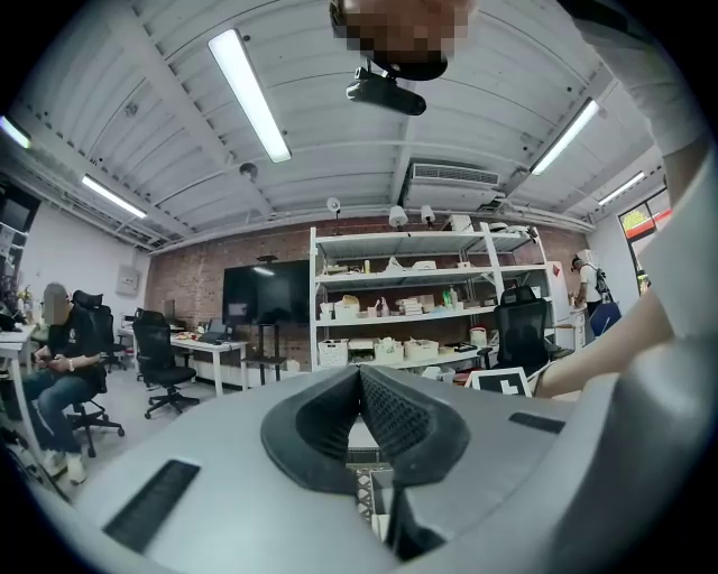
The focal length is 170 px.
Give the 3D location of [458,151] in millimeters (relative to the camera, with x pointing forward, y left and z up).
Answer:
(1620, -1266, 1677)

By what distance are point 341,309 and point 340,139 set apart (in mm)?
1887

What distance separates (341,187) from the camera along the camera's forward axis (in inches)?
92.58

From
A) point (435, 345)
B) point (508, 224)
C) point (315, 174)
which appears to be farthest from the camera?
point (508, 224)

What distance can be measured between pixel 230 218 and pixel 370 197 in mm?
2650

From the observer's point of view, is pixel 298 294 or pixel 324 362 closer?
pixel 324 362

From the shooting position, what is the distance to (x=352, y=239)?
174.5 cm

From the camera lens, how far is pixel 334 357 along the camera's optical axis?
1.483 m

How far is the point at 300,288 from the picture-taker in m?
1.847

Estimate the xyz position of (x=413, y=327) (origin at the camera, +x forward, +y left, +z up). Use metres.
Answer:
(2.081, -0.716, -0.559)

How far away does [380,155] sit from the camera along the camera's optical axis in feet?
5.906

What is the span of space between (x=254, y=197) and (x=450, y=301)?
117.76 inches

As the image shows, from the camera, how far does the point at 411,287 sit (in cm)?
218.6

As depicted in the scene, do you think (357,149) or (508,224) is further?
(508,224)

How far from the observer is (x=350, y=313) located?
1665 mm

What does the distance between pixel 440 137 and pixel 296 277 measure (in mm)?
2342

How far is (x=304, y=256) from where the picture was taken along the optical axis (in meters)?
2.445

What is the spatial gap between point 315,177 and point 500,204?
2.864 meters

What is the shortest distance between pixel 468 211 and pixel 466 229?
0.947 meters

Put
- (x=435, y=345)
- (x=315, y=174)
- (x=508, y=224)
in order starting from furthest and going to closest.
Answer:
(x=508, y=224), (x=315, y=174), (x=435, y=345)

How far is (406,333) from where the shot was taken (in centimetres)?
207.1

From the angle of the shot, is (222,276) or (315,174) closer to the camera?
(315,174)

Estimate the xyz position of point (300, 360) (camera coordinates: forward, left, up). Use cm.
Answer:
(218.2, 80.4, -106.2)
